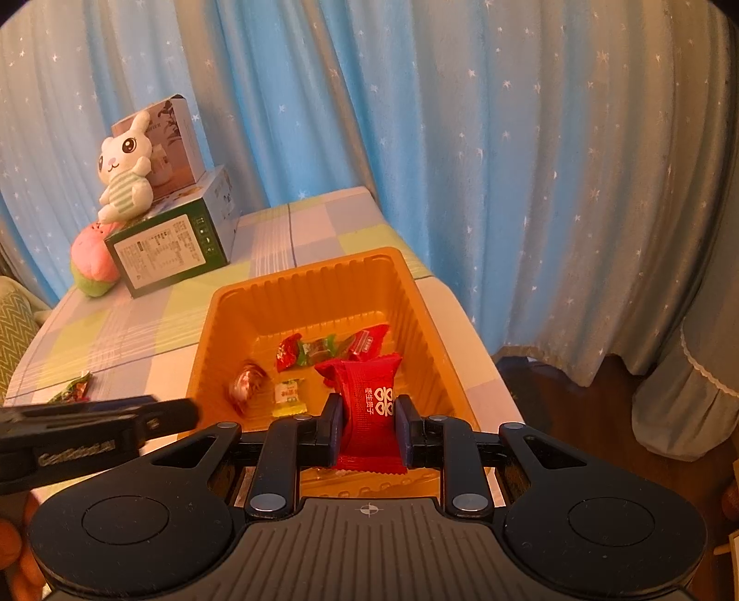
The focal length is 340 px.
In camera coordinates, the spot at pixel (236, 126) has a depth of 0.638 metres.
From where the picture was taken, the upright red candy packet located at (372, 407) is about 0.137 metres away.
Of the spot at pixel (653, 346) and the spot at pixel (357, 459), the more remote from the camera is the spot at pixel (653, 346).
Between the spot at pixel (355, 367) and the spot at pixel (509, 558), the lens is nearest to the spot at pixel (509, 558).
